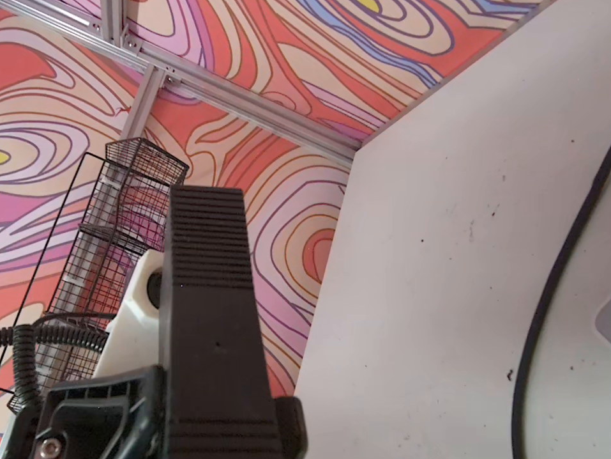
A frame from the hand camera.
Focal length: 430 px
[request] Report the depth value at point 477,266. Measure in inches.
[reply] 16.4 in.
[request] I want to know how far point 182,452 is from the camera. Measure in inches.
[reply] 3.1 in.
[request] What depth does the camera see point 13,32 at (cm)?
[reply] 64.1 cm.
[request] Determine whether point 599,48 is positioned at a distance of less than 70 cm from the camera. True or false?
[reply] True.
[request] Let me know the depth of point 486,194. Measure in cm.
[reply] 44.4 cm.
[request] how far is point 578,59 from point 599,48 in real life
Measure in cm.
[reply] 1.5 cm.
